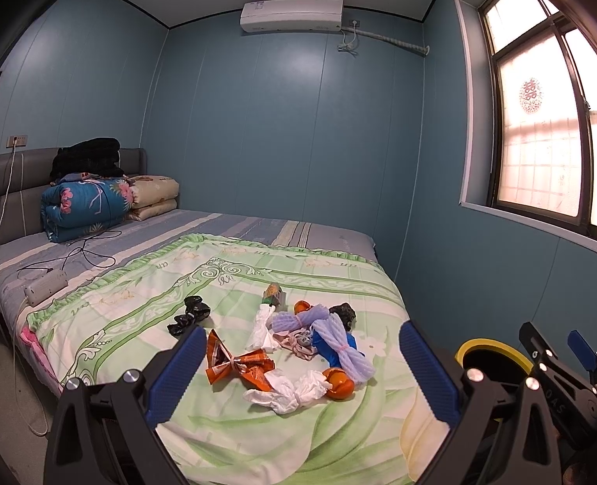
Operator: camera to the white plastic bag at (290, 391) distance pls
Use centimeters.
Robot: 31
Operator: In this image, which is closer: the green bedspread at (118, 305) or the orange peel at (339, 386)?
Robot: orange peel
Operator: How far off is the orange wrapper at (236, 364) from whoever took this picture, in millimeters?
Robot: 345
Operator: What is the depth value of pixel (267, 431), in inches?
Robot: 10
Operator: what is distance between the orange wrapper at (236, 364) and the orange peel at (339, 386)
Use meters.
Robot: 0.17
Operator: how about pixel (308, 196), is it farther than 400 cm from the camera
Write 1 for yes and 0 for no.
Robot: 0
